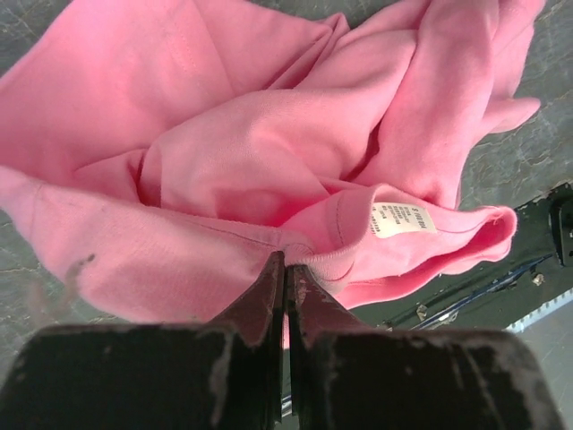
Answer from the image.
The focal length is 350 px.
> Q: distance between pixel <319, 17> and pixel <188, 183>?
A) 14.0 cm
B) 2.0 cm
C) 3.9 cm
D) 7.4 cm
A
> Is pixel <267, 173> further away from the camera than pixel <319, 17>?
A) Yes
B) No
B
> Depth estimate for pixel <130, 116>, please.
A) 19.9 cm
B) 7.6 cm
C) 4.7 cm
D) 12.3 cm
A
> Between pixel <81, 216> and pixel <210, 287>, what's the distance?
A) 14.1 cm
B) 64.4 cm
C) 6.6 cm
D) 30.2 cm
C
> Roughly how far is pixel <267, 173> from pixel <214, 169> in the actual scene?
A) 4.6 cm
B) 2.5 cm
B
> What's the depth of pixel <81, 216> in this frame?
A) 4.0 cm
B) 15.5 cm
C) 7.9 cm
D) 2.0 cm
B
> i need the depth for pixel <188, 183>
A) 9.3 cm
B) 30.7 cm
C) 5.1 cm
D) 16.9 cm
D
